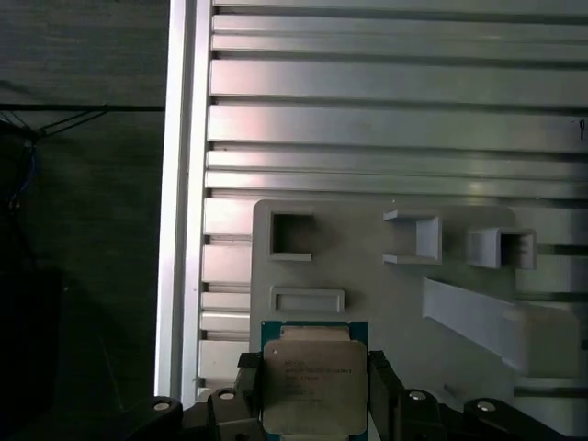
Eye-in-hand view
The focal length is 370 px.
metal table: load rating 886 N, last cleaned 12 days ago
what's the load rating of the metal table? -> It's rated for 886 N.
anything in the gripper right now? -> Yes, it's holding a CPU with a metal lid and a green-blue board edge.
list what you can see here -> A CPU, black gripper fingers, a grey fixture plate with raised holders, a ribbed metal table and some dark cables.
Which is closest to the camera between pixel (60,180) and the grey plastic tray at (367,280)? -> grey plastic tray at (367,280)
How far away does the cpu at (315,390) sit from the point where this was shot, in cm? Roughly is fine. Digits only. -> 15
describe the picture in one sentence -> Looking down from the wrist, a black gripper has a processor between its fingers over a grey fixture on a slotted metal surface, with dark floor and cables off to the left.
